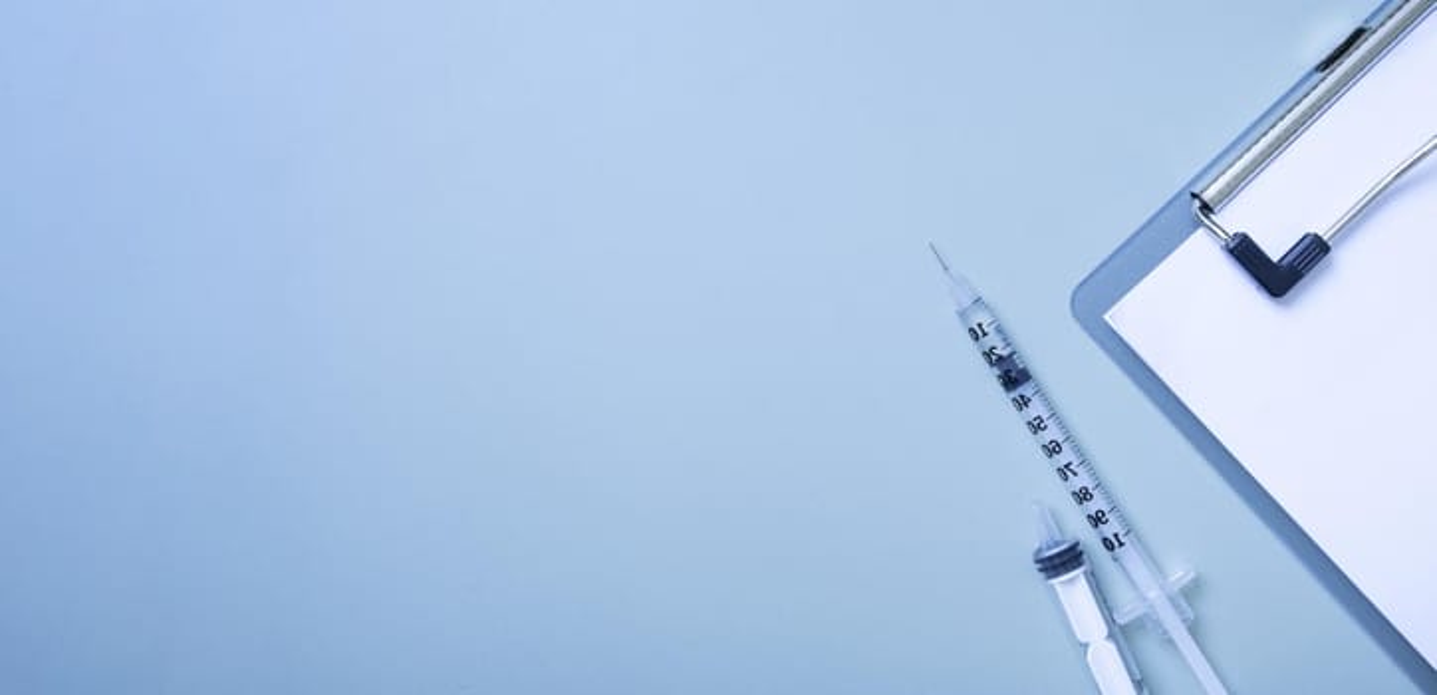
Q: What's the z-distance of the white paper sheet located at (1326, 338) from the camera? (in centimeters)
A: It's 25.3 centimeters away.
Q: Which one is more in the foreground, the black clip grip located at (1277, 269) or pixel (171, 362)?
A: The nearer one is the black clip grip located at (1277, 269).
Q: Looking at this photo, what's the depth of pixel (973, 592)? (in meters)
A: Estimated at 0.280 meters.
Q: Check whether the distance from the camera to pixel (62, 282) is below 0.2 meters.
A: no
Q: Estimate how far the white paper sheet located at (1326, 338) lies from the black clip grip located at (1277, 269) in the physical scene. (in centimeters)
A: Close to 2.0 centimeters.
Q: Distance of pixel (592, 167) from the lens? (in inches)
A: The camera is 11.3 inches from pixel (592, 167).
